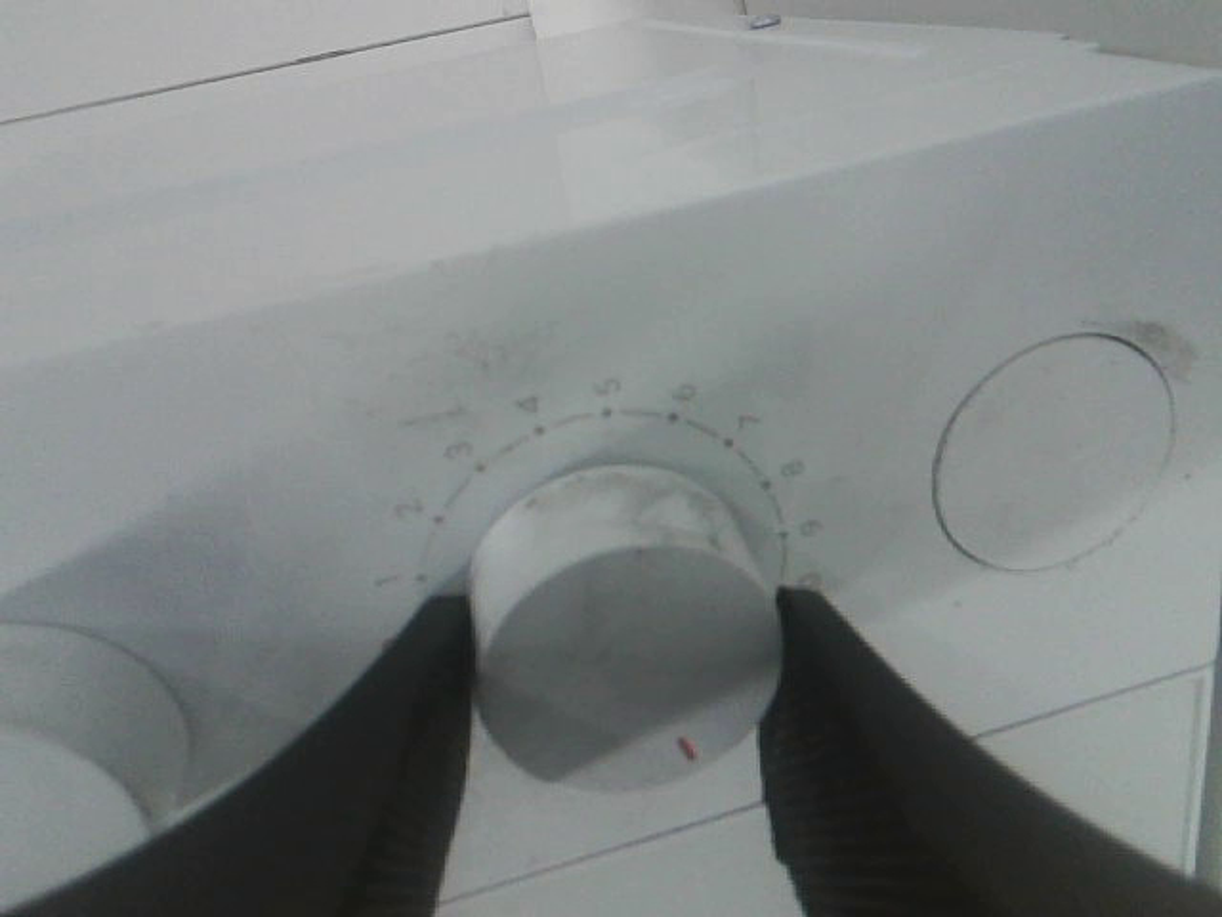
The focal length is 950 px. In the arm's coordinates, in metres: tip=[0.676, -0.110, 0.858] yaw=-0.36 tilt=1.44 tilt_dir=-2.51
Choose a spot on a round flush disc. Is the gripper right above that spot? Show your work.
Round flush disc: pixel (1054, 449)
Spot straight below the gripper: (613, 670)
Gap right in the image ≈ -0.015 m (measured parallel to the ground, though from here the point appears right of the landing spot)
Gap up in the image ≈ -0.001 m
Image right, in the arm's axes = (cos(yaw), sin(yaw)) = (cos(-0.36), sin(-0.36)) = (0.936, -0.352)
Image up, in the arm's axes = (-sin(yaw), cos(yaw)) = (0.352, 0.936)
Move = gap right × image right + gap up × image up = -0.015 × (0.936, -0.352) + (-0.001) × (0.352, 0.936) = (-0.014, 0.004) m
Target = tip + move = (0.676, -0.110) + (-0.014, 0.004) = (0.662, -0.106) m
Length of the move = √((-0.014)² + 0.004²) = 0.015 m
Lined up (within 0.02 m)? 0.015 < 0.02, so yes
